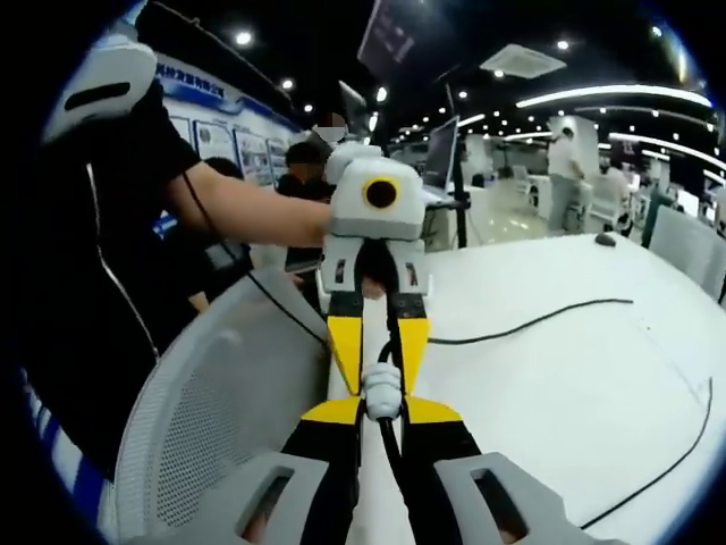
From the camera, how far is the spot at x=479, y=285 (mm)? Return JSON.
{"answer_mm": 485}
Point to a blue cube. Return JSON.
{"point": null}
which of the spot at x=533, y=354 and the spot at x=555, y=310 does the camera see from farther away
Return JSON.
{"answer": "spot at x=555, y=310"}
Does this frame include the gland? Return JSON.
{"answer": true}
